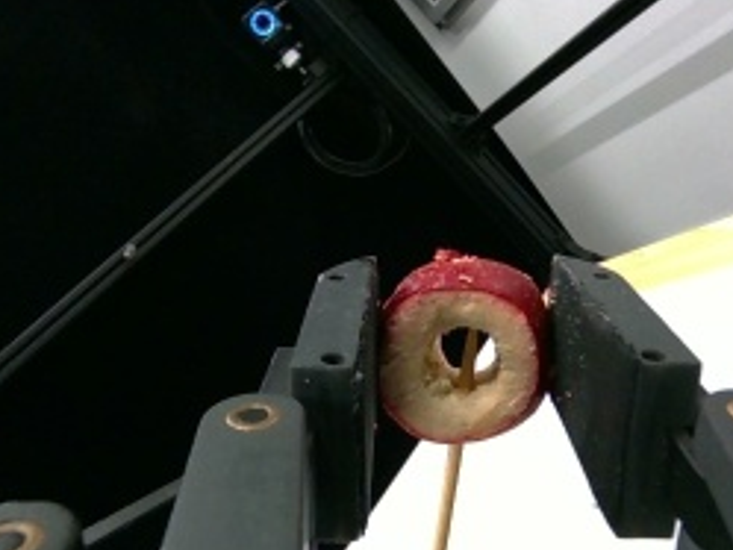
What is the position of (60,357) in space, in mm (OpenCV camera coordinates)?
(-541, 146, 1170)

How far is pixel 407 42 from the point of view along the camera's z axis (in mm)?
1554

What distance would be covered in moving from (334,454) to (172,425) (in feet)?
4.111

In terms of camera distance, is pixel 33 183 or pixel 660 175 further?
pixel 660 175

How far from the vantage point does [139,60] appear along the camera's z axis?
136.2 centimetres

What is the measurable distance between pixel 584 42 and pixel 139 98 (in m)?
0.898

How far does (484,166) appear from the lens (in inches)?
61.46

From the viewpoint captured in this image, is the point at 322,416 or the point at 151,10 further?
the point at 151,10

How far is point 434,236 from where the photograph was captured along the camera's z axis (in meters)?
1.611

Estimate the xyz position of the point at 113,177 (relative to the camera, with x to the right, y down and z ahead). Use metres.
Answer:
(-0.494, -0.191, 1.287)

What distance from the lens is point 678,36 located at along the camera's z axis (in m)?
1.410

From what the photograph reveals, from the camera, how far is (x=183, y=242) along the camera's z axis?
4.326 ft

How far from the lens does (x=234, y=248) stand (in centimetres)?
137.0

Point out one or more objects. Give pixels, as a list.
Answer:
- cored ring slice (463,348)

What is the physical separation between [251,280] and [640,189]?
3.496 ft

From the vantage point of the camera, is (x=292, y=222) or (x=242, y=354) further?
(x=292, y=222)

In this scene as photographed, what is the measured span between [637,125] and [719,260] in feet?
4.194

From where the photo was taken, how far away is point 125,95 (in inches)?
52.53
